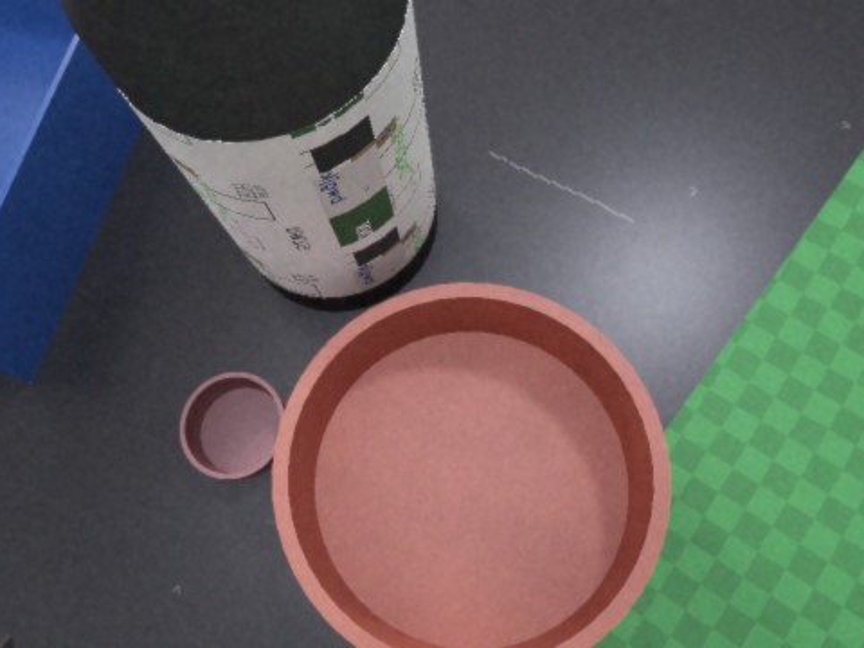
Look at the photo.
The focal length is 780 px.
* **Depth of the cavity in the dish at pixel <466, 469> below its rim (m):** 0.032 meters
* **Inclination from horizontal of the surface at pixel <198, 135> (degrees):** 89°
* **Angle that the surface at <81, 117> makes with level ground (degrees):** 90°
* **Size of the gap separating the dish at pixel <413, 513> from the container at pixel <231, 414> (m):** 0.005 meters
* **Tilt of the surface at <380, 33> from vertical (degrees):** 0°
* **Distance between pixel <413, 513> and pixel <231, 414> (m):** 0.064 meters
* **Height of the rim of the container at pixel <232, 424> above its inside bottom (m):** 0.011 meters
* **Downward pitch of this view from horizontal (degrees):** 73°
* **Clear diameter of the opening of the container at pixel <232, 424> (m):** 0.029 meters
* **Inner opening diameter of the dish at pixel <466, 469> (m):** 0.092 meters
